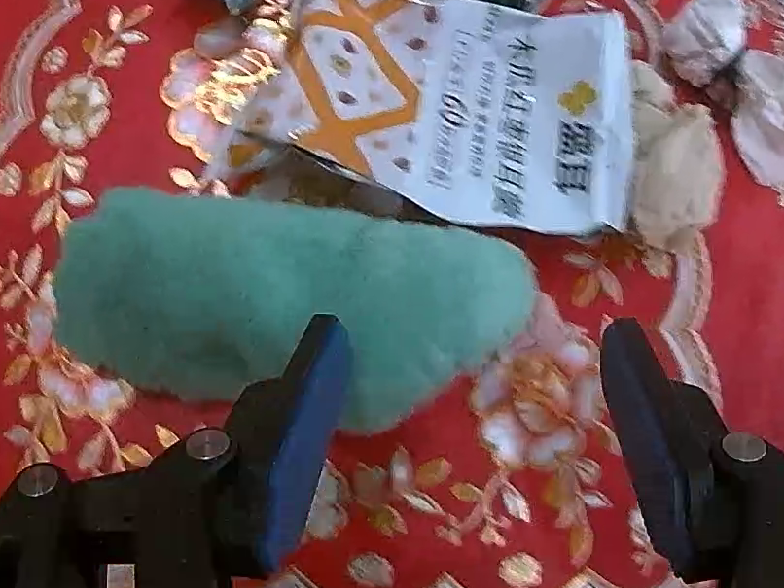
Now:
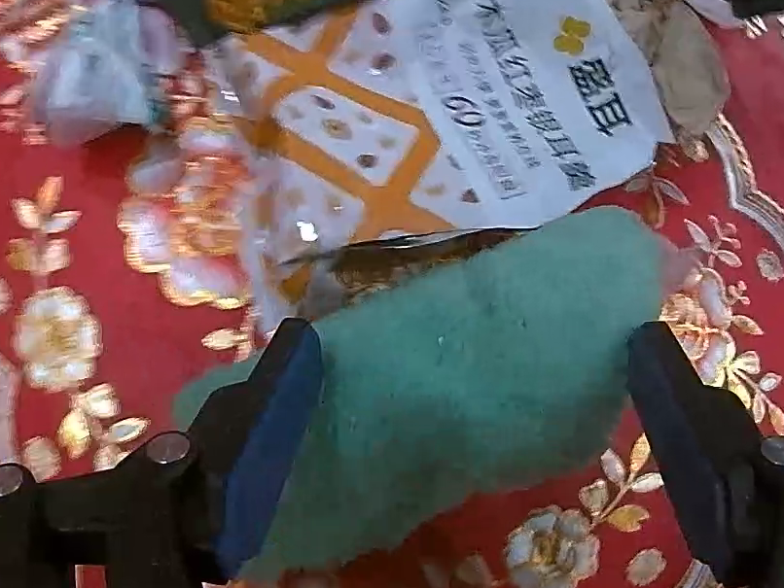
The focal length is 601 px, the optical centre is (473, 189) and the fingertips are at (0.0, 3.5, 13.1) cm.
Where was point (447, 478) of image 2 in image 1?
[236, 362]
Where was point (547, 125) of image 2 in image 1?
[511, 155]
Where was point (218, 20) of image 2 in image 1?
out of view
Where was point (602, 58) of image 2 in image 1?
[594, 128]
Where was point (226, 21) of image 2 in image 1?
out of view
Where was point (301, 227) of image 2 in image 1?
[265, 113]
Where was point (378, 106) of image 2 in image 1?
[390, 72]
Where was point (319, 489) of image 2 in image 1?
[140, 306]
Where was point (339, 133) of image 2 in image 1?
[340, 69]
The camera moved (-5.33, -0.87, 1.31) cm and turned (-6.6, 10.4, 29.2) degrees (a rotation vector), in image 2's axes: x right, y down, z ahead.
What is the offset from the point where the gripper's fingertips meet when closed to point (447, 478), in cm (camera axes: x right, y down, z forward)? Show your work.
In image 1: (236, 362)
Lens distortion: large, but it mostly cancels out here
Corrected for the turn = (236, 362) rotated by (6.6, -10.4, -29.2) degrees = (222, 426)
Shift in x = 222 - 447 = -225 px
Pixels from centre = 222 - 473 = -251 px
Depth = (focal length · move right - pixels from centre · move ahead) / shift = (601 · (-5.33) - (-251) · 1.31) / (-225) = (-3203.33 - (-328.81)) / (-225) = -2874.52 / (-225) = 12.8 cm
Right of the camera ≈ -0.6 cm
Down from the camera ≈ 6.7 cm
Offset = (right, down, depth) - fingertips = (-0.6, 6.7, 12.8) - (0.0, 3.5, 13.1) = (-0.6, 3.2, -0.3) cm
Would the fingertips close on that exact spot? no
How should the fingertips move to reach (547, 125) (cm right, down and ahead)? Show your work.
In image 1: (511, 155)
Lens distortion: small
Corrected for the turn = (511, 155) rotated by (6.6, -10.4, -29.2) degrees = (366, 100)
Shift in x = 366 - 547 = -181 px
Pixels from centre = 366 - 473 = -107 px
Depth = (focal length · move right - pixels from centre · move ahead) / shift = (601 · (-5.33) - (-107) · 1.31) / (-181) = (-3203.33 - (-140.17)) / (-181) = -3063.16 / (-181) = 16.9 cm
Right of the camera = (x - centre x) · depth / focal length = (547 - 473) · 16.9 / 601 = 2.1 cm
Down from the camera = (y - centre y) · depth / focal length = (125 - 189) · 16.9 / 601 = -1.8 cm
Offset = (right, down, depth) - fingertips = (2.1, -1.8, 16.9) - (0.0, 3.5, 13.1) = (2.1, -5.3, 3.8) cm
Would the fingertips close on that exact spot? no
